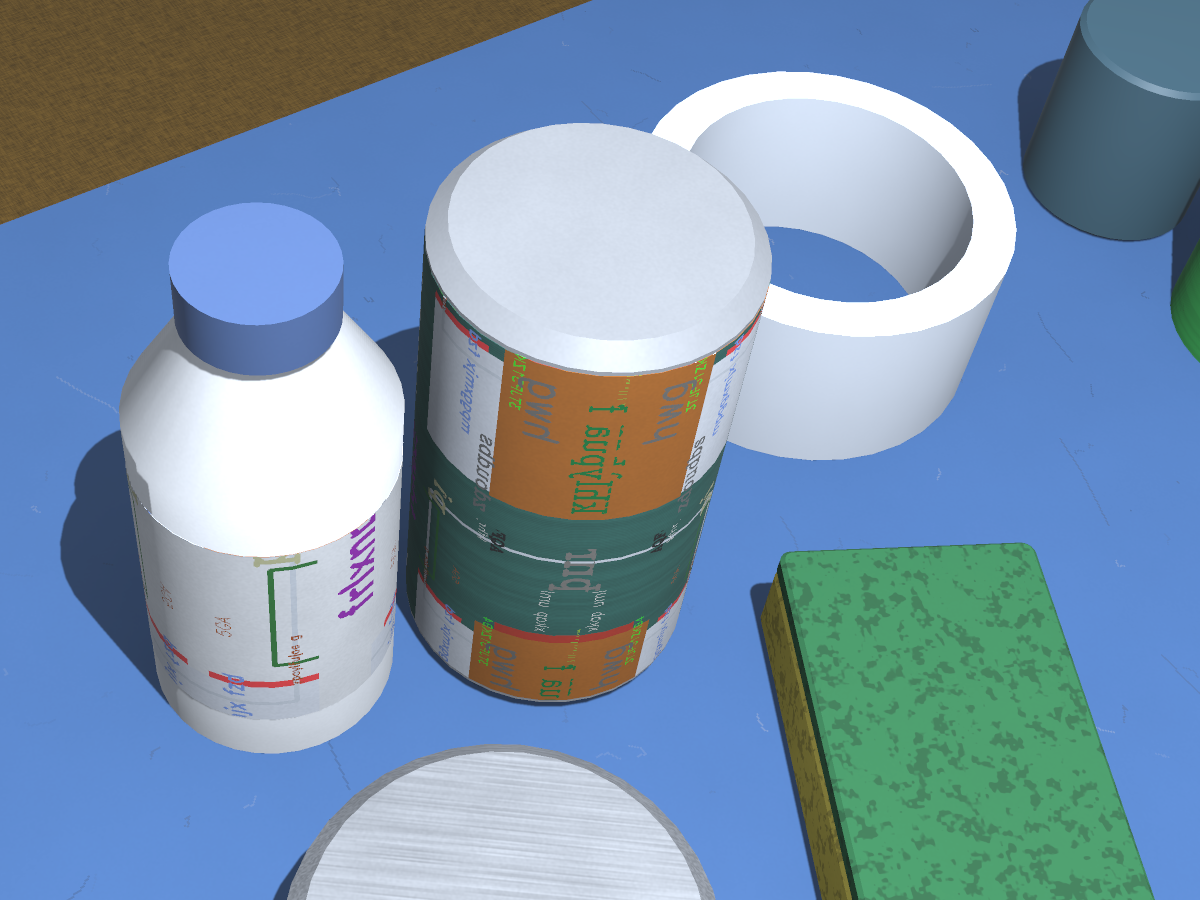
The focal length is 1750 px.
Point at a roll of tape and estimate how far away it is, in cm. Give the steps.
Location: (874, 205)
Edge pixels: (808, 72), (899, 444)
Size in the image = √((899 − 808)² + (444 − 72)²) = 383 px
Physical size ≈ 10.6 cm
Depth = focal length × physical size ÷ size in the image = 1750 × 10.6 ÷ 383 = 48.4 cm
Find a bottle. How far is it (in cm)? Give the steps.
Location: (265, 485)
Edge pixels: (126, 472), (401, 482)
Size in the image = √((401 − 126)² + (482 − 472)²) = 275 px
Physical size ≈ 5.2 cm
Depth = focal length × physical size ÷ size in the image = 1750 × 5.2 ÷ 275 = 33.1 cm
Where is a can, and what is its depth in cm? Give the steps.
Location: (573, 401)
Edge pixels: (417, 370), (722, 454)
Size in the image = √((722 − 417)² + (454 − 370)²) = 316 px
Physical size ≈ 6.3 cm
Depth = focal length × physical size ÷ size in the image = 1750 × 6.3 ÷ 316 = 34.9 cm
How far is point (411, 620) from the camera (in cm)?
41.3
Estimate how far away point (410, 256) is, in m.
0.488
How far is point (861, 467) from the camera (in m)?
0.459
